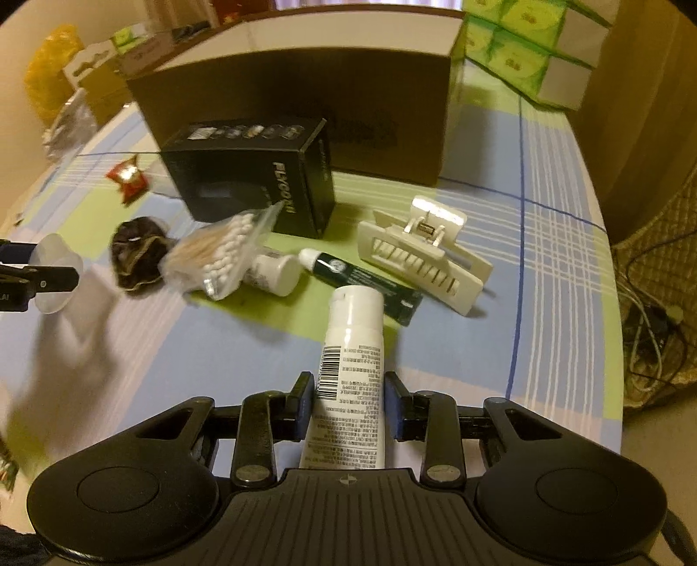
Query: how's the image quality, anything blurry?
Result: Fairly soft and slightly hazy, but readable
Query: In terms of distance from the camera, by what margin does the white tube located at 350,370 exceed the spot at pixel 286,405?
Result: It's 3.1 cm farther away.
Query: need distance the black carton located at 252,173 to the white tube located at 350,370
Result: About 14.6 cm apart.
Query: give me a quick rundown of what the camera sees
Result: A gripper is in front of a cluttered table covered with a blue, green and white checked cloth, with a white labelled bottle between its fingers. Around it are a pale claw clip, a dark green tube, a bag of cotton swabs, a dark scrunchie and a black box, with a large open box behind them. Another gripper's dark fingers reach in from the left, and green packages are stacked at the back right.
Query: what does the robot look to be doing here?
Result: It seems to be picking up or placing a white bottle on a cluttered table.
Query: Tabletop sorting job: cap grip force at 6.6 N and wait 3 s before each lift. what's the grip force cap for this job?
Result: The grip force is capped at 6.6 N.
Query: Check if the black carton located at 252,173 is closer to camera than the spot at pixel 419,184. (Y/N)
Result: Y
